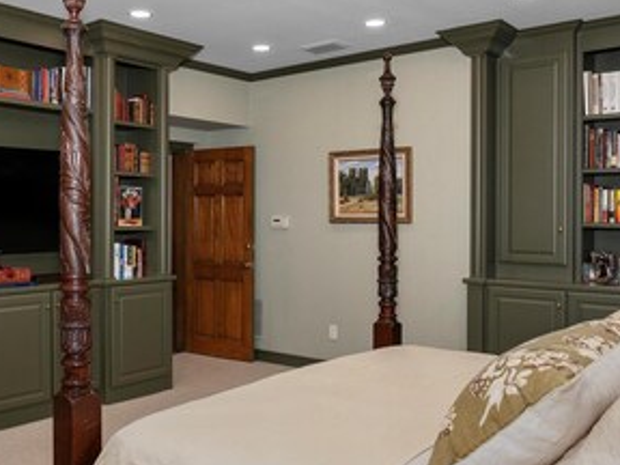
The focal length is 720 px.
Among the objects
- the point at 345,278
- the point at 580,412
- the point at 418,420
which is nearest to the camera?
the point at 580,412

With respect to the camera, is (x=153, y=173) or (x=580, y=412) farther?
(x=153, y=173)

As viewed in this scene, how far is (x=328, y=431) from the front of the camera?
6.68 ft

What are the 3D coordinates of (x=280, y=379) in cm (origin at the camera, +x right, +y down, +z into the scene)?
(-12, 55, 268)

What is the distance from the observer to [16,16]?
4.41 meters

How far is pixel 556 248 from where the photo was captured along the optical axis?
16.9 ft

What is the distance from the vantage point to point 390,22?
5.04m

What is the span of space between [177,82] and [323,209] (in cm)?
164

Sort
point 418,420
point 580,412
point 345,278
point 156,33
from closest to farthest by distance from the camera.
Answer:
point 580,412
point 418,420
point 156,33
point 345,278

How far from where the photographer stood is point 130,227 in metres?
5.20

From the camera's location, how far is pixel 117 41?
16.0 ft

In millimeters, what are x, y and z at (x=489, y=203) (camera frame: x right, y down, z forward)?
(1261, -206, 5386)

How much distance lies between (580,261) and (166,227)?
2.92 meters

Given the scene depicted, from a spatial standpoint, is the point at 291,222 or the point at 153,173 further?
the point at 291,222

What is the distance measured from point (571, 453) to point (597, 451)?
8 centimetres

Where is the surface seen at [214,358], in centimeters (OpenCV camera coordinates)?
(-92, 119, 668)

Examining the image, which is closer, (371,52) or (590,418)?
(590,418)

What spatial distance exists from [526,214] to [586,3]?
4.65ft

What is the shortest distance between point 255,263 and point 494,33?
2.84 metres

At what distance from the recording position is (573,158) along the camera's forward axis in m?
5.11

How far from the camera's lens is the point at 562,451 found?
64.6 inches

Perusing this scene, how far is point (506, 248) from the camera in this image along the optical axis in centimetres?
536

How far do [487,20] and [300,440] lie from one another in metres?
3.89
